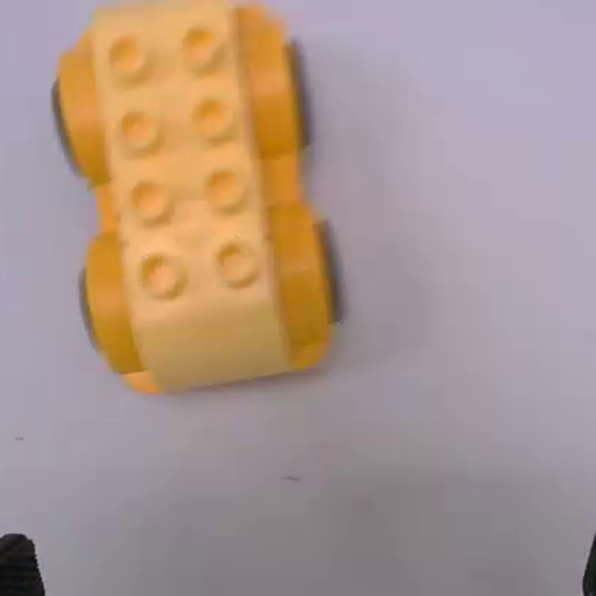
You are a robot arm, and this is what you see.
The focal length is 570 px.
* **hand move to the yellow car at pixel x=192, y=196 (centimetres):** left 2.6, up 5.0, forward 5.7
